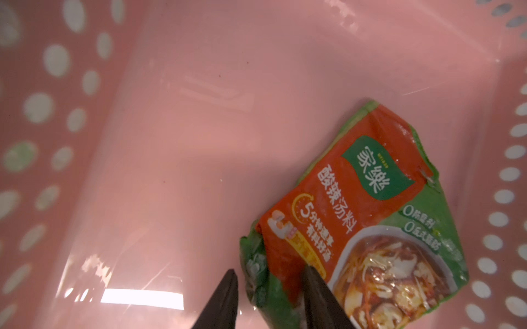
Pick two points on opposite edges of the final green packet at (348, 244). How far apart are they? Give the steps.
Actual span ≈ 12.7 cm
Edge pixels: (260, 311), (439, 177)
Span in the image = √((439 − 260)² + (311 − 177)²) = 224 px
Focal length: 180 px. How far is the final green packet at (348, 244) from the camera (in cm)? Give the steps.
Distance = focal length × actual span ÷ span in the image = 180 × 12.7 ÷ 224 = 10.2 cm
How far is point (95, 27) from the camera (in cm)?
7.1
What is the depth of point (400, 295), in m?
0.11
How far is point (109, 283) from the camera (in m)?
0.09
